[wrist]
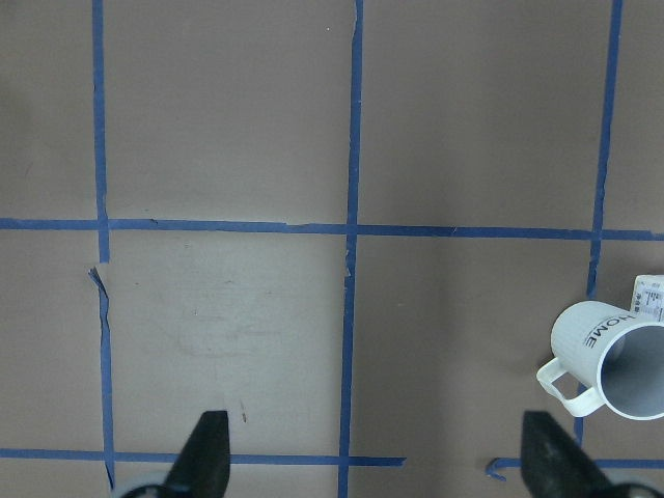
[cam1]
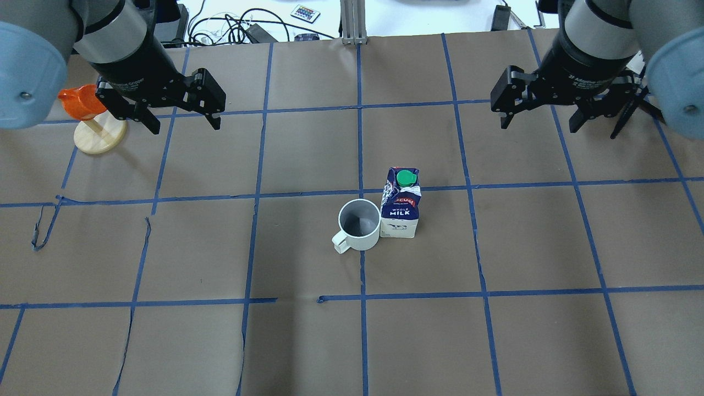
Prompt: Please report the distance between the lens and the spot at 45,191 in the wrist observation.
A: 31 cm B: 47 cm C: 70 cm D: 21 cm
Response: B

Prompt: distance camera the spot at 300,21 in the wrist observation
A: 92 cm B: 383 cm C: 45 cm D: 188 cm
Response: C

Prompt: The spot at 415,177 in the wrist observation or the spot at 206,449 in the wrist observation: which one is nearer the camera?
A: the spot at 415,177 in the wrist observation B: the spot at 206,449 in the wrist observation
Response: B

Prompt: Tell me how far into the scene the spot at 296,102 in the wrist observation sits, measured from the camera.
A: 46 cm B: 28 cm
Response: A

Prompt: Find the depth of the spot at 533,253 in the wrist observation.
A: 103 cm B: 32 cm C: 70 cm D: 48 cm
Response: D

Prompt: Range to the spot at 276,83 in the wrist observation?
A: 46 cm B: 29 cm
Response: A

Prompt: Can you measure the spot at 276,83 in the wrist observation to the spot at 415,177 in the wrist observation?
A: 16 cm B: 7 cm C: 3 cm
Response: A

